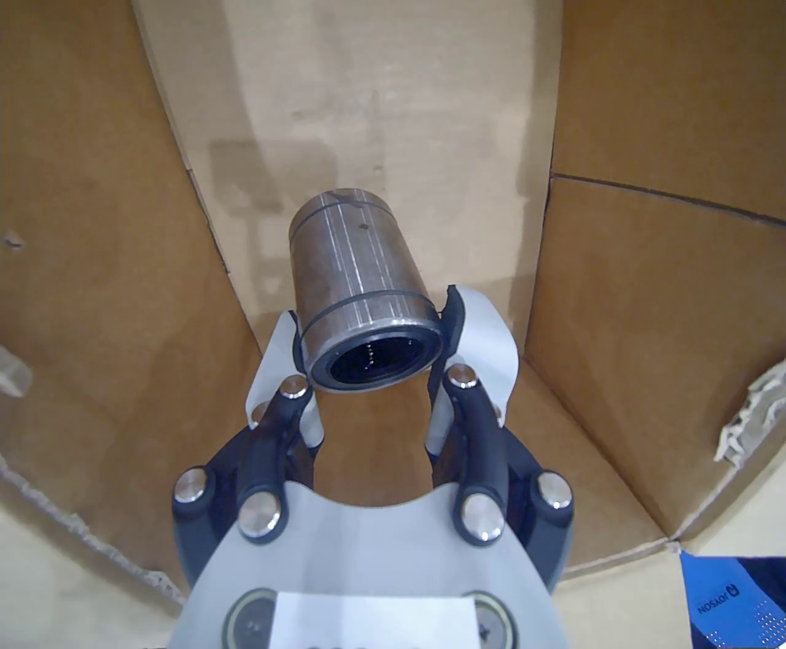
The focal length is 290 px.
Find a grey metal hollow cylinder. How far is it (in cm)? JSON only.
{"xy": [366, 316], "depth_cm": 9.8}
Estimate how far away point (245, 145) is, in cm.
15.9
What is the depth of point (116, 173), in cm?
10.8
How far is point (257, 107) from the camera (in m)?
0.151
